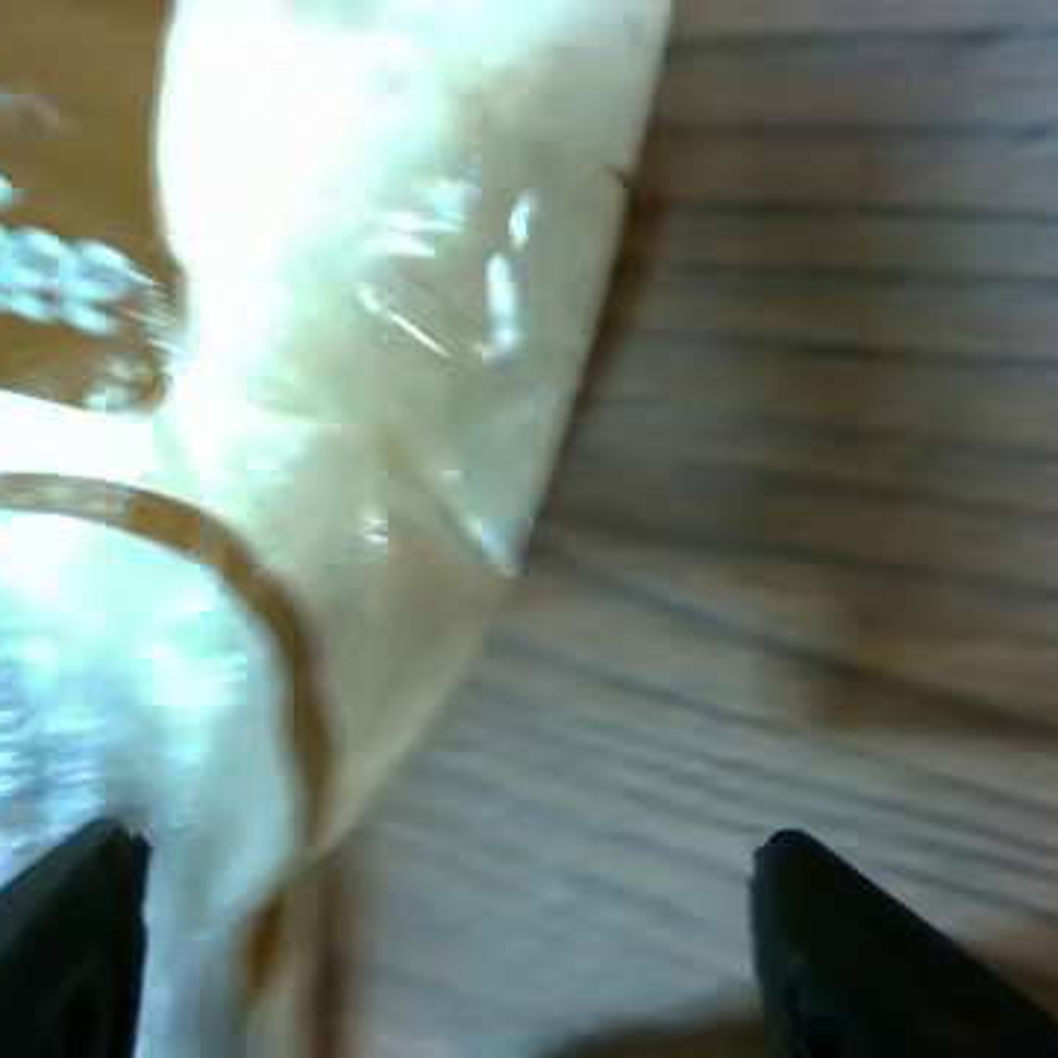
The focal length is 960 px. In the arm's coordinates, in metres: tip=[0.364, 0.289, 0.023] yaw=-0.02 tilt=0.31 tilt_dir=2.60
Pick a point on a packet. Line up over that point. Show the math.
Packet: pixel (60, 424)
Spot straight below the gripper: (533, 742)
Gap right in the picture ≈ -0.066 m
Gap up in the picture ≈ 0.037 m
Picture right, in the arm's axes = (cos(yaw), sin(yaw)) = (cos(-0.02), sin(-0.02)) = (1.000, -0.020)
Picture up, in the arm's axes = (-sin(yaw), cos(yaw)) = (0.020, 1.000)
Move = gap right * picture right + gap up * picture up = -0.066 * (1.000, -0.020) + 0.037 * (0.020, 1.000) = (-0.065, 0.038) m
Goal = tip + move = (0.364, 0.289) + (-0.065, 0.038) = (0.299, 0.327) m
Distance to move = sqrt((-0.065)^2 + 0.038^2) = 0.075 m
Lined up before the move (within 0.02 m)? 0.075 >= 0.02, so no
